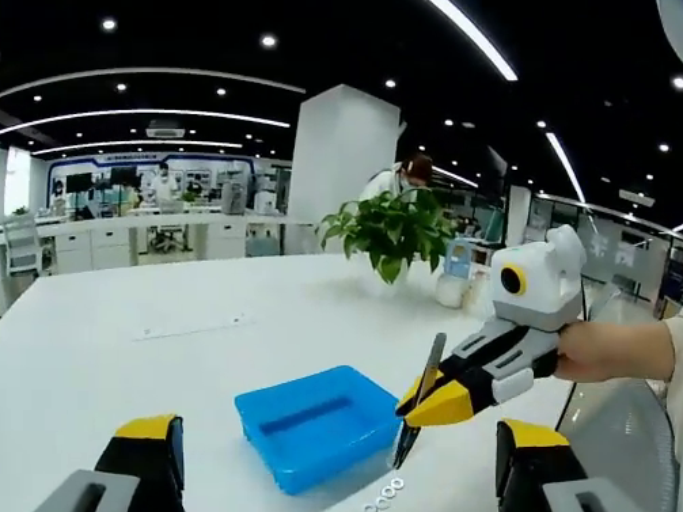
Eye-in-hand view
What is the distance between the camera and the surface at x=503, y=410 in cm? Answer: 34.5 centimetres
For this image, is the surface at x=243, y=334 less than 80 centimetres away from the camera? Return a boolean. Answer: True
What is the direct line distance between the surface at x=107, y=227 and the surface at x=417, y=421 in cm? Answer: 269.9 centimetres
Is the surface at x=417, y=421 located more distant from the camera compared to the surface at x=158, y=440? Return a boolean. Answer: True
